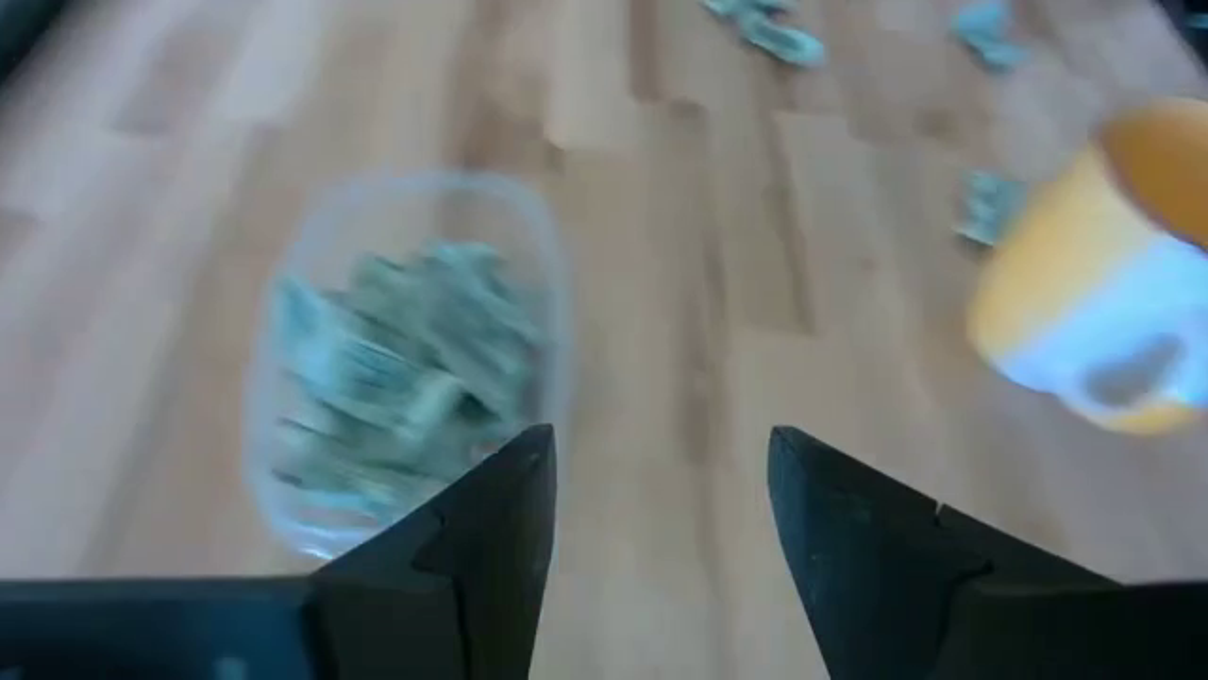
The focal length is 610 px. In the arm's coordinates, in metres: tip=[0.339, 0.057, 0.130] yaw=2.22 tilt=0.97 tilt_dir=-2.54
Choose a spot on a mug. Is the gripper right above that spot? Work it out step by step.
Mug: at (1088, 310)
Where the gripper would land: (617, 609)
Gap right in the picture ≈ 0.166 m
Gap up in the picture ≈ 0.088 m
Picture right, in the arm's axes = (cos(yaw), sin(yaw)) = (cos(2.22), sin(2.22)) = (-0.605, 0.797)
Picture up, in the arm's axes = (-sin(yaw), cos(yaw)) = (-0.797, -0.605)
Move = gap right · picture right + gap up · picture up = 0.166 · (-0.605, 0.797) + 0.088 · (-0.797, -0.605) = (-0.171, 0.079) m
Goal = tip + move = (0.339, 0.057) + (-0.171, 0.079) = (0.168, 0.136) m
Length of the move = √((-0.171)² + 0.079²) = 0.188 m
Lined up (within 0.02 m)? 0.188 ≥ 0.02, so no
